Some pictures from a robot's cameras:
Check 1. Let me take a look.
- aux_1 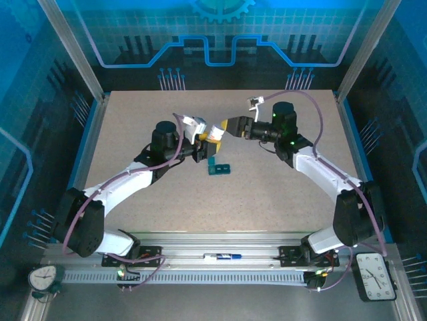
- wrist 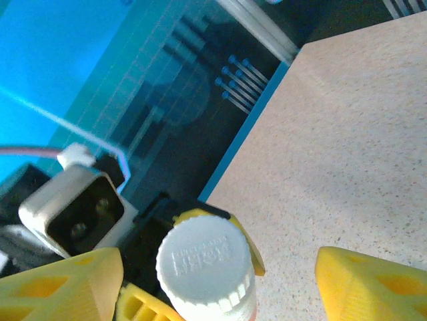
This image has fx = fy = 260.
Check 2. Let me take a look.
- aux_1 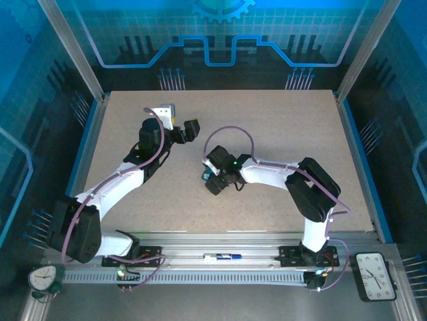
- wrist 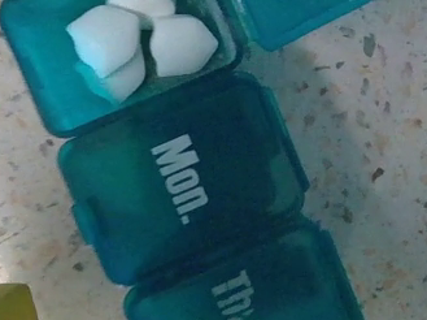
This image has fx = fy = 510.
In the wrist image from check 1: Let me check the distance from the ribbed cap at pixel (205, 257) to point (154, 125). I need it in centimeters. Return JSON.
{"estimate_cm": 62}
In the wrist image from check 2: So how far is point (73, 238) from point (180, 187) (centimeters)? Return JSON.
{"estimate_cm": 4}
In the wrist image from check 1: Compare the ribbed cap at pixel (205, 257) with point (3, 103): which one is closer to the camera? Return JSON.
{"estimate": "ribbed cap at pixel (205, 257)"}
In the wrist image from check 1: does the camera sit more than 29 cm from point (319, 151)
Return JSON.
{"estimate": true}
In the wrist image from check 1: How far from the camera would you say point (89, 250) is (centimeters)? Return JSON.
{"estimate_cm": 15}
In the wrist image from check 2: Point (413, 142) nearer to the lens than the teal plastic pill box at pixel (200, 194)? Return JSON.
{"estimate": false}
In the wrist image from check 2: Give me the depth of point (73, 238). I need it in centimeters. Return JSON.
{"estimate_cm": 12}
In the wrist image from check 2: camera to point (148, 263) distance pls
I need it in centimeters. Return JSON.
{"estimate_cm": 9}
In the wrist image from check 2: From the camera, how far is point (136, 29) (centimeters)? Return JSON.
{"estimate_cm": 10}
